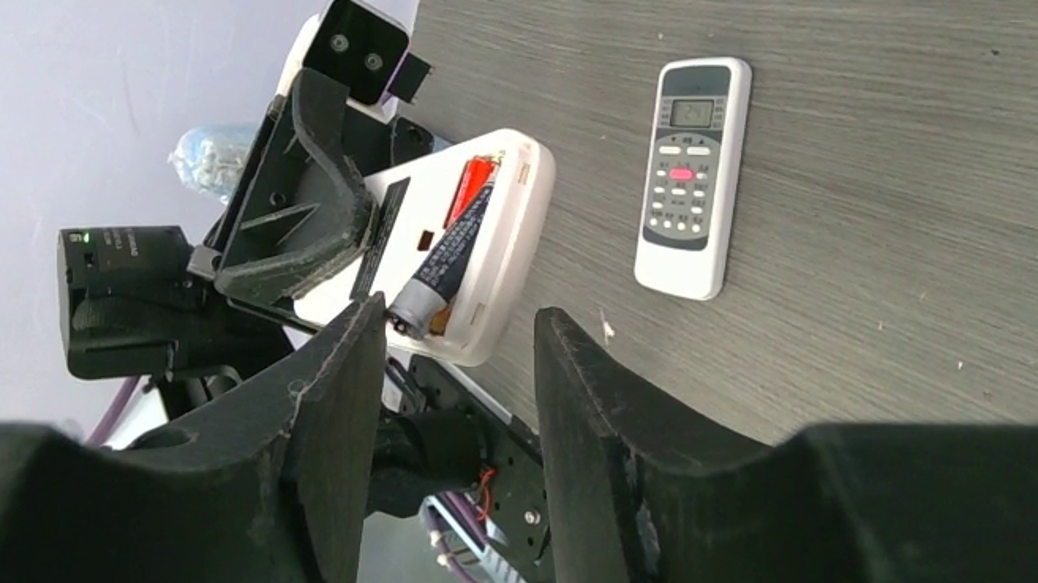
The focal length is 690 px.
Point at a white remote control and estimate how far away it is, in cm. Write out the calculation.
Location: (702, 82)
Edge pixels: (675, 295), (708, 58)
Size in the image = √((708 − 675)² + (295 − 58)²) = 239 px
True size ≈ 13.3 cm
Depth = focal length × true size ÷ size in the image = 690 × 13.3 ÷ 239 = 38.4 cm
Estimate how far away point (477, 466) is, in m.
0.517
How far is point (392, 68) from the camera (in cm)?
32.9
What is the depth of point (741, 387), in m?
0.373
